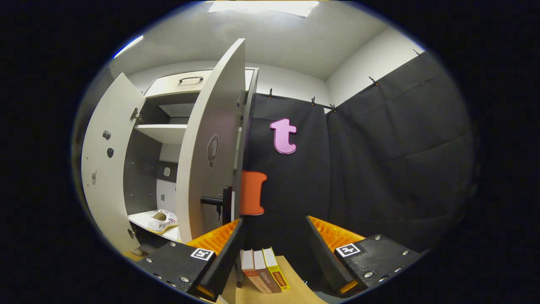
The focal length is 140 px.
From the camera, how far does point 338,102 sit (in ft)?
4.848

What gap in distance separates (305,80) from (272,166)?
1714 mm

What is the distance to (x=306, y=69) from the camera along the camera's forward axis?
1.694 meters

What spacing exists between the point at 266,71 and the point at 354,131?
1618 millimetres

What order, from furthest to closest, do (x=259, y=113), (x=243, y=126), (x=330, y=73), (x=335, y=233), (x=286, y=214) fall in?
(x=330, y=73)
(x=259, y=113)
(x=286, y=214)
(x=243, y=126)
(x=335, y=233)

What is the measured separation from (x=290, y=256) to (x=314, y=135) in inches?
40.20

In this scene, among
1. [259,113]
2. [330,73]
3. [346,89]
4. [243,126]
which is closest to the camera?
[243,126]

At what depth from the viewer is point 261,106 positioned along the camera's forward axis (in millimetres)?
973

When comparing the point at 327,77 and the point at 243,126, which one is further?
the point at 327,77

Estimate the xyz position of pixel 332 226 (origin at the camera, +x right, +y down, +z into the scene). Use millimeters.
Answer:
(62, 81, 107)

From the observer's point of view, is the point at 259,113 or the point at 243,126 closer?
the point at 243,126

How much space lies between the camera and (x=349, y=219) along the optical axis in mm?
629

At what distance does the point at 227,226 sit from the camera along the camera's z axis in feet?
0.403

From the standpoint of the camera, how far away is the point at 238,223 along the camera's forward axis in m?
0.138

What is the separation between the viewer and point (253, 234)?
2.324ft

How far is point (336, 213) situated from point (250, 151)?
2.412 ft

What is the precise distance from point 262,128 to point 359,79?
1.372m

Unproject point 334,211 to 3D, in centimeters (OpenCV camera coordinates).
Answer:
(42.3, 41.8, 74.6)

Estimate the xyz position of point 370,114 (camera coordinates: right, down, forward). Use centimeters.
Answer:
(63.3, -29.1, 64.4)

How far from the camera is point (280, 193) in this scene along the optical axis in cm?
81.0

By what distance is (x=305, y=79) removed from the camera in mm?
1726

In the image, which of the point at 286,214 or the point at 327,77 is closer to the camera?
the point at 286,214

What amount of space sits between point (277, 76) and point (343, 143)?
1501 millimetres
